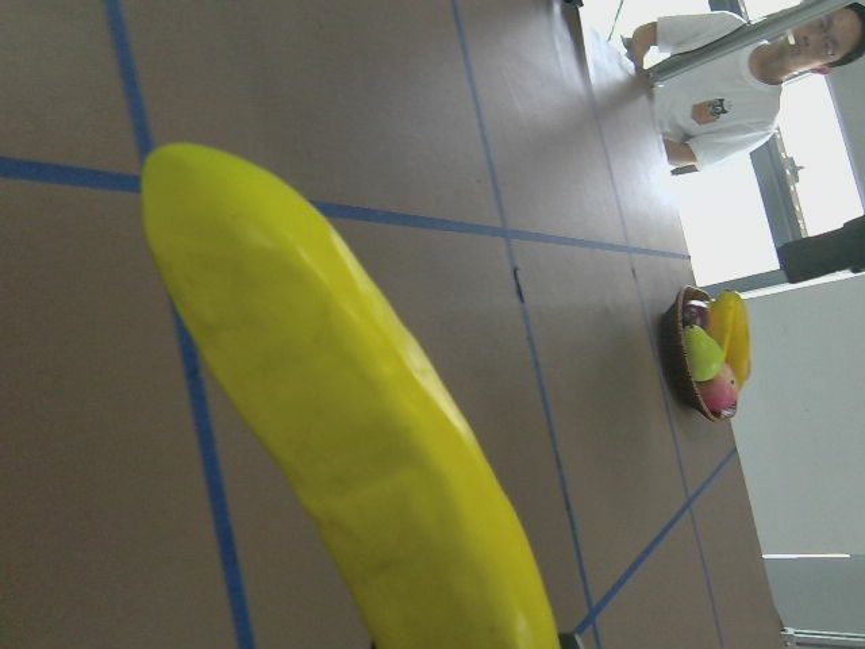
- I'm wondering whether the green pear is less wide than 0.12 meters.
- yes
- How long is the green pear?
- 0.083 meters
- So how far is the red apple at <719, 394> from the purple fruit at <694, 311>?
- 0.139 meters
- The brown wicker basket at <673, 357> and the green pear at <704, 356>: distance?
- 0.047 meters
